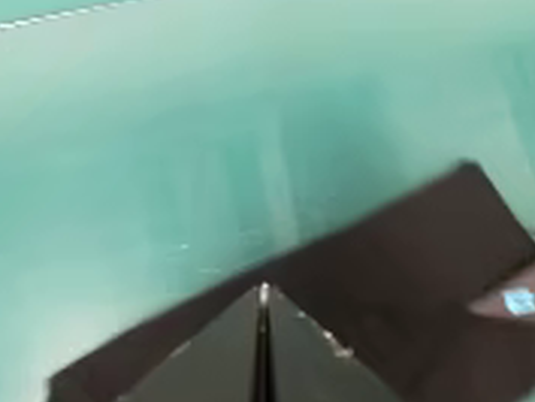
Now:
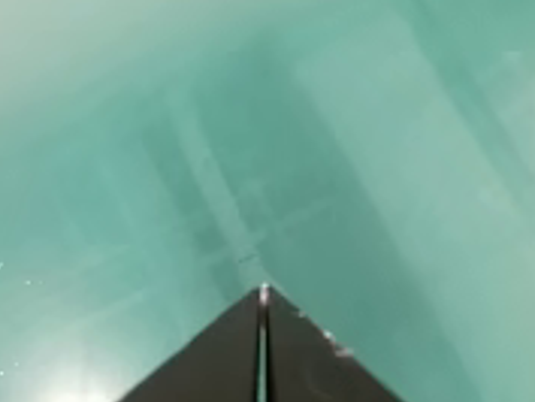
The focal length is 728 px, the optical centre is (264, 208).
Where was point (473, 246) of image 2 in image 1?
out of view
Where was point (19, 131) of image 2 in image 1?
[221, 127]
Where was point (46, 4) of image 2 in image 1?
[266, 14]
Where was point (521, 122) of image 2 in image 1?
out of view
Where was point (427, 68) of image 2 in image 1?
out of view
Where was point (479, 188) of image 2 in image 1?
out of view
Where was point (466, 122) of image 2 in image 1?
out of view
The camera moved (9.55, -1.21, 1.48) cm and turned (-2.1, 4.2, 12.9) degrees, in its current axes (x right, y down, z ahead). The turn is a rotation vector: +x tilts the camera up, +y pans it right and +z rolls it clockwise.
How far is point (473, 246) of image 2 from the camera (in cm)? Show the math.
Same point in image 1: out of view, so can't triangulate
Depth by eye ≈ 48.1 cm
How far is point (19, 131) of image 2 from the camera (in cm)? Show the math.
Same point in image 1: (221, 127)
Lens distortion: small
With the camera's turn undone = (221, 127) rotated by (2.1, -4.2, -12.9) degrees = (147, 117)
Disparity in x = 147 − 19 = 128 px
Pixels from centre = 147 − 264 = -117 px
Depth = (focal length × move right − pixels from centre × move ahead) / disparity = (728 × 9.55 − (-117) × 1.48) / 128 = (6952.4 − (-173.16)) / 128 = 7125.56 / 128 = 55.7 cm
